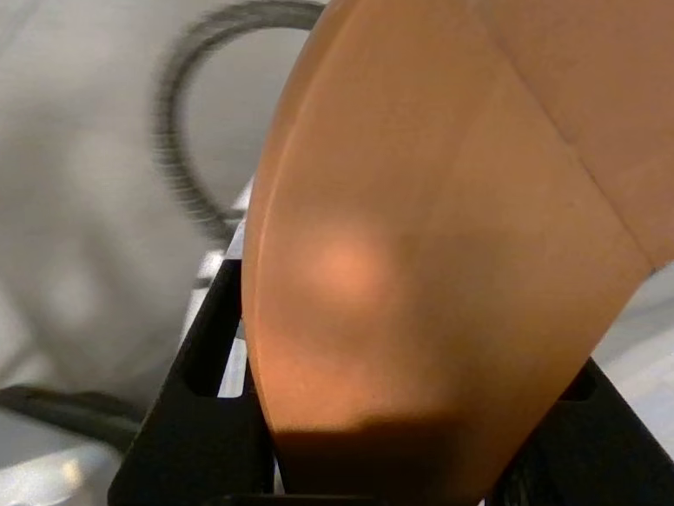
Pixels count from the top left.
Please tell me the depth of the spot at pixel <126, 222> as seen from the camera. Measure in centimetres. ~70.7 centimetres
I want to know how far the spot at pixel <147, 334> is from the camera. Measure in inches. ~27.1 inches
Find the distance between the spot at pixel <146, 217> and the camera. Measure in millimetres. ~699 millimetres
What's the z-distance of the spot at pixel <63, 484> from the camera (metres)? ~0.405 metres
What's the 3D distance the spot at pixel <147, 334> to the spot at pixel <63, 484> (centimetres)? ~29.4 centimetres
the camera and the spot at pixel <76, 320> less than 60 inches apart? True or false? true
